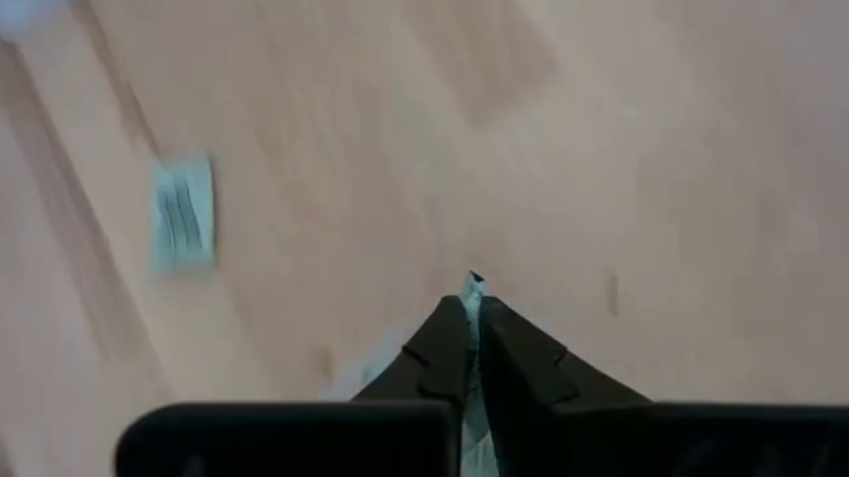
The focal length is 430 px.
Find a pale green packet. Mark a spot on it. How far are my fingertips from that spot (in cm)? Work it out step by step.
Where the fingertips would meet: at (468, 313), depth ≈ 10.9 cm
Pale green packet: at (181, 196), depth ≈ 21.2 cm
Ahead = object depth − fingertip depth = 21.2 − 10.9 = 10.3 cm
Right of the fingertips ≈ -13.3 cm
Down from the fingertips ≈ -4.0 cm
Total distance = √(ahead² + right² + down²) = √(10.3² + (-13.3)² + (-4.0)²) = 17.3 cm
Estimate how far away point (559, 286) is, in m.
0.187
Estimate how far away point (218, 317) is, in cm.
20.8
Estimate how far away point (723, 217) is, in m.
0.180
